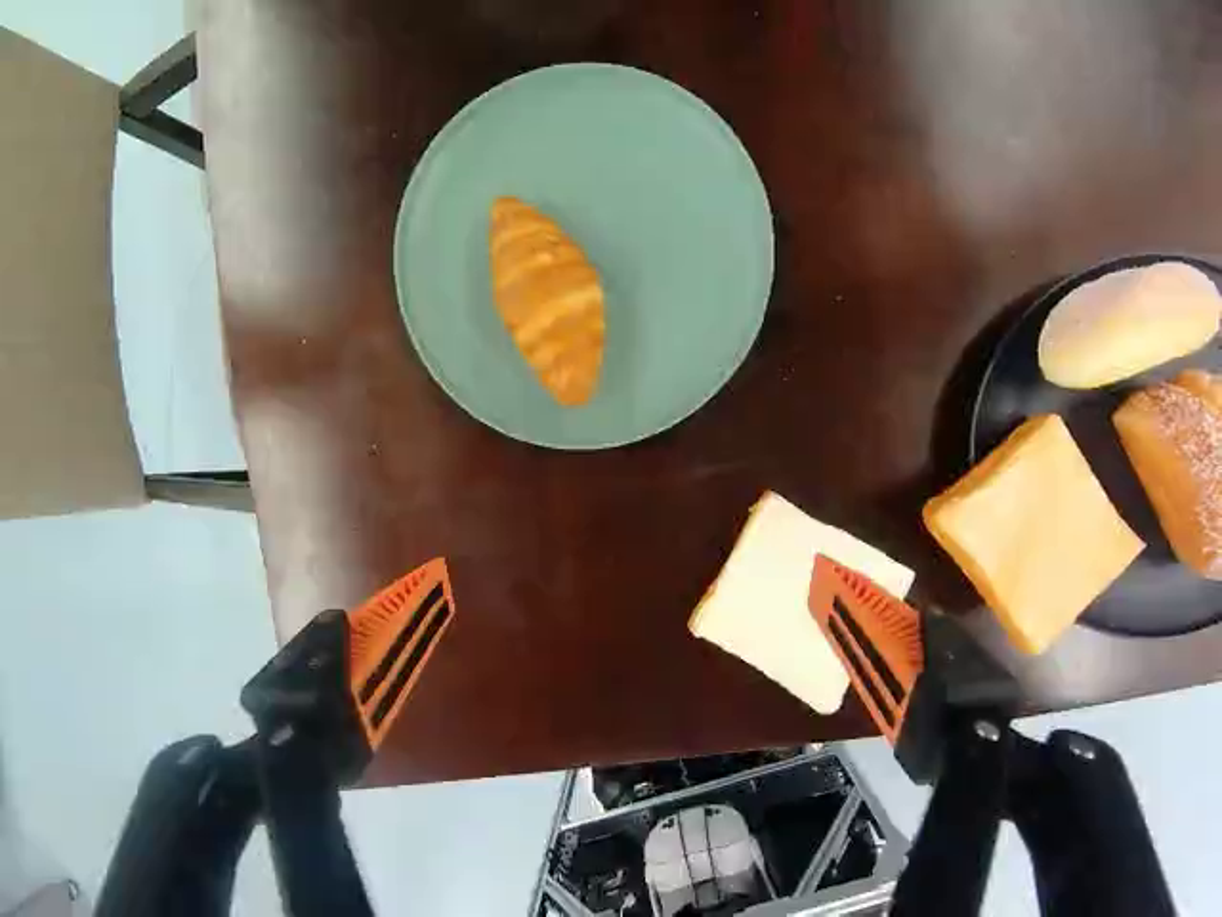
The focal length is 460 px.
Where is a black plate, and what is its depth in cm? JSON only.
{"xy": [1131, 610], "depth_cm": 29.8}
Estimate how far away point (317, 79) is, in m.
0.317
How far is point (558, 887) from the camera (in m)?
0.669
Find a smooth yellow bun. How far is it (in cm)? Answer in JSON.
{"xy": [1131, 319], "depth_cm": 24.5}
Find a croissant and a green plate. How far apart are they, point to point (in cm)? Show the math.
Croissant: pixel (545, 281), depth ≈ 27.4 cm
Green plate: pixel (600, 144), depth ≈ 30.3 cm
Offset in the image plane ≈ 11.0 cm
Depth offset = 30.3 − 27.4 = 2.9 cm
Total distance = √(offset in the image plane² + depth offset²) = √(11.0² + 2.9²) = 11.4 cm
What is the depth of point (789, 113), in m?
0.303
